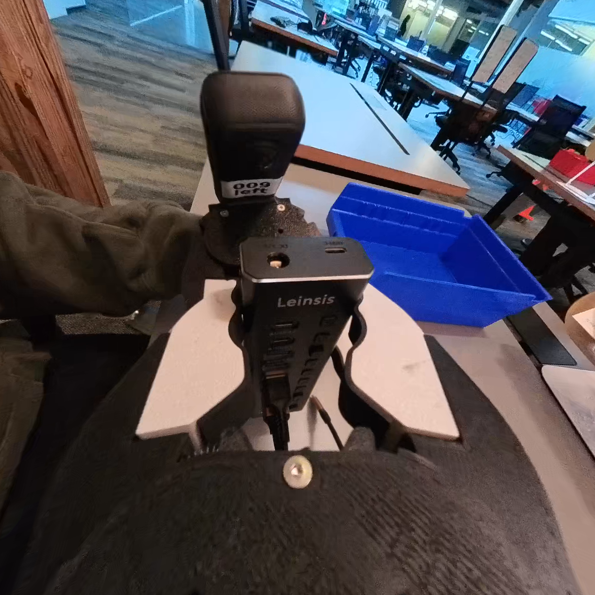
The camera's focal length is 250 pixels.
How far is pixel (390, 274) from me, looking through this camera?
0.294 m

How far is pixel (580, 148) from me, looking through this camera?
2.929 m

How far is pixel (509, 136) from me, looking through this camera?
4.560 m

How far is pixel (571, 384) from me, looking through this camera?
0.408 m

